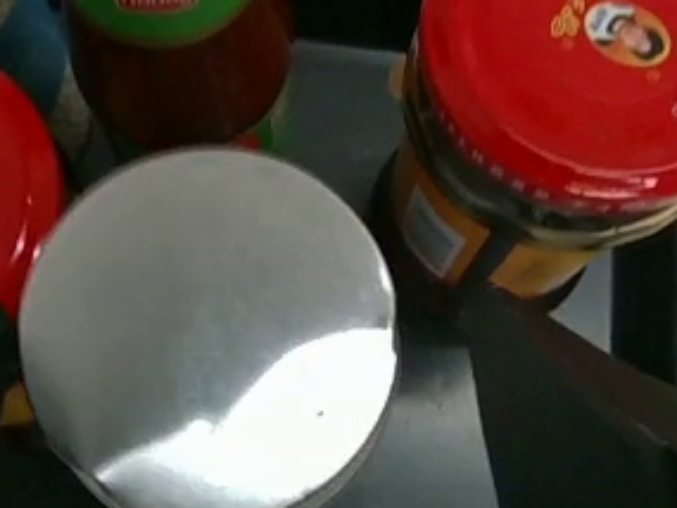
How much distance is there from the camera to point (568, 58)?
16.8 cm

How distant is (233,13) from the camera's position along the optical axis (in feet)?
0.573

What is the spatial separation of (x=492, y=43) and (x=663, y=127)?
33 millimetres

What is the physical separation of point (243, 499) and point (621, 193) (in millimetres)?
87

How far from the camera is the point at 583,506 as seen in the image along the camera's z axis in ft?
0.338

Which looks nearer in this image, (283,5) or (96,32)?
(96,32)

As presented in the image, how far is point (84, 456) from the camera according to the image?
0.120 m

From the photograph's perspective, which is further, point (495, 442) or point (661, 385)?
point (495, 442)

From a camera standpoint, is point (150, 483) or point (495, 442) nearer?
point (150, 483)

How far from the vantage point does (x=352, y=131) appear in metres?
0.308

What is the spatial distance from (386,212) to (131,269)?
0.155m

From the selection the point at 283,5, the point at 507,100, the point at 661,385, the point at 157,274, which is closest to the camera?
the point at 661,385

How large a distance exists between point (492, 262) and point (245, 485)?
11.4 centimetres

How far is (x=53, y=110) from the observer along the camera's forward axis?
0.260 metres

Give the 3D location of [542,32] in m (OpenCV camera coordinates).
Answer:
(0.037, -0.040, 0.169)

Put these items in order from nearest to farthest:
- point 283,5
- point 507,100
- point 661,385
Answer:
point 661,385 → point 507,100 → point 283,5

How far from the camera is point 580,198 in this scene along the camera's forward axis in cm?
16.6

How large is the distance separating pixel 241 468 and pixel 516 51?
9.1 centimetres

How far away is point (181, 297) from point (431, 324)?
174 mm

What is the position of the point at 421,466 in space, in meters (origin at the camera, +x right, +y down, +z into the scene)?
(0.024, 0.062, 0.280)

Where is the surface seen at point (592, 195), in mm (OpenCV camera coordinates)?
(44, -10, 165)

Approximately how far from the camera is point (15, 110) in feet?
0.526

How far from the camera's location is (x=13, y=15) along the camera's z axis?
215 mm
